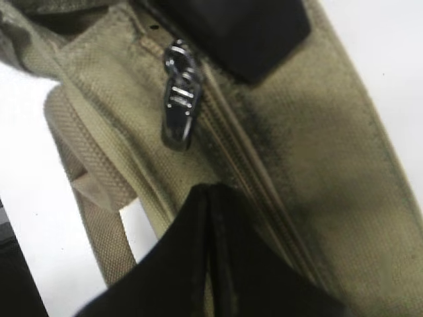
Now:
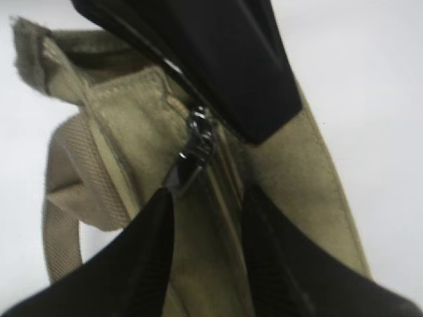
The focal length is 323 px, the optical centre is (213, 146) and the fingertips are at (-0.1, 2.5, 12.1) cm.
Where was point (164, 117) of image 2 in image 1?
[143, 65]
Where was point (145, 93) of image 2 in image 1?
[114, 39]
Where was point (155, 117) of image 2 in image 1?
[134, 68]
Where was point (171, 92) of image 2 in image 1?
[145, 32]
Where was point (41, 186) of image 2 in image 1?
[64, 174]
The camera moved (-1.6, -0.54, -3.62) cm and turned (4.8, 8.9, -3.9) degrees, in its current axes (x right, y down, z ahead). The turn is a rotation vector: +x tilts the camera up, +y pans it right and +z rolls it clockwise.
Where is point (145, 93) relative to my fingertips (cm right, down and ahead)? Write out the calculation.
Same point in image 1: (114, 39)
Lens distortion: small
With the camera's turn undone = (114, 39) rotated by (-4.8, -8.9, 3.9) degrees = (66, 54)
Parallax in x = 66 - 145 = -79 px
Pixels from centre = 66 - 213 = -147 px
Depth = (focal length * move right - pixels from centre * move ahead) / parallax = (323 * (-1.6) - (-147) * (-3.62)) / (-79) = (-516.8 - 532.14) / (-79) = -1048.94 / (-79) = 13.3 cm
Right of the camera = (x - centre x) * depth / focal length = (145 - 213) * 13.3 / 323 = -2.8 cm
Down from the camera = (y - centre y) * depth / focal length = (93 - 146) * 13.3 / 323 = -2.2 cm
Offset = (right, down, depth) - fingertips = (-2.8, -2.2, 13.3) - (-0.1, 2.5, 12.1) = (-2.7, -4.7, 1.2) cm
Between the fingers? no
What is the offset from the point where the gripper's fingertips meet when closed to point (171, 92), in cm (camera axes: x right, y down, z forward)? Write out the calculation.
Same point in image 1: (145, 32)
Lens distortion: small
With the camera's turn undone = (145, 32) rotated by (-4.8, -8.9, 3.9) degrees = (100, 51)
Parallax in x = 100 - 171 = -71 px
Pixels from centre = 100 - 213 = -113 px
Depth = (focal length * move right - pixels from centre * move ahead) / parallax = (323 * (-1.6) - (-113) * (-3.62)) / (-71) = (-516.8 - 409.06) / (-71) = -925.86 / (-71) = 13.0 cm
Right of the camera = (x - centre x) * depth / focal length = (171 - 213) * 13.0 / 323 = -1.7 cm
Down from the camera = (y - centre y) * depth / focal length = (92 - 146) * 13.0 / 323 = -2.2 cm
Offset = (right, down, depth) - fingertips = (-1.7, -2.2, 13.0) - (-0.1, 2.5, 12.1) = (-1.6, -4.7, 0.9) cm
Between the fingers? no
